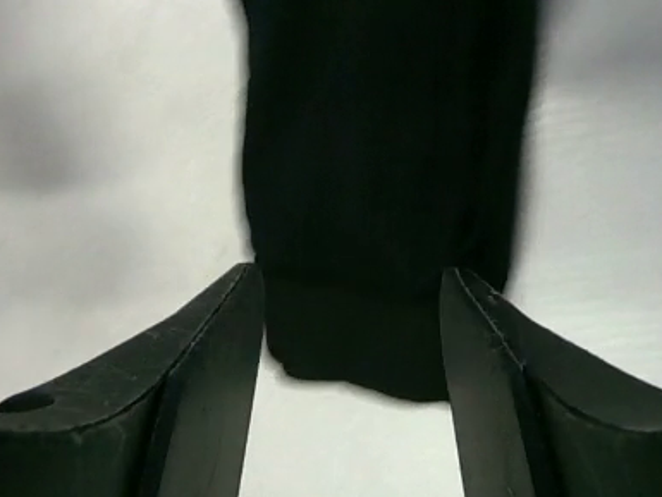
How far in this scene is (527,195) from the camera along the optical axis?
0.695 feet

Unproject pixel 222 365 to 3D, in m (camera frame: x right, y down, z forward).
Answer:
(-0.017, 0.018, 0.109)

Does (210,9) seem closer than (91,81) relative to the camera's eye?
Yes

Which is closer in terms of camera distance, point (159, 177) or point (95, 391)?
point (95, 391)

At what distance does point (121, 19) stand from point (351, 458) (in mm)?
211

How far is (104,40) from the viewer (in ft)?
0.789

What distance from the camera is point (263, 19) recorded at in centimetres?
21.2

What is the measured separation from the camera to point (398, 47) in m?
0.199

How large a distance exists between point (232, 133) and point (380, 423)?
0.460 feet

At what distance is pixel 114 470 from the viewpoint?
6.3 centimetres

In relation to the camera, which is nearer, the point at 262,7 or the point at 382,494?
the point at 262,7

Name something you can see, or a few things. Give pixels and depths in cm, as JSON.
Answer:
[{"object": "underwear", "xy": [382, 30], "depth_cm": 19.8}]

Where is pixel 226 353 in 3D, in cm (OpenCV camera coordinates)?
(-1.7, 1.7, 11.1)

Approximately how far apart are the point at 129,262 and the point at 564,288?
0.596 feet

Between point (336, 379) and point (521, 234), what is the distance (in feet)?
0.339

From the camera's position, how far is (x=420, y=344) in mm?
253

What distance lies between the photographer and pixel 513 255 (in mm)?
226

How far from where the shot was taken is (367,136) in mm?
217
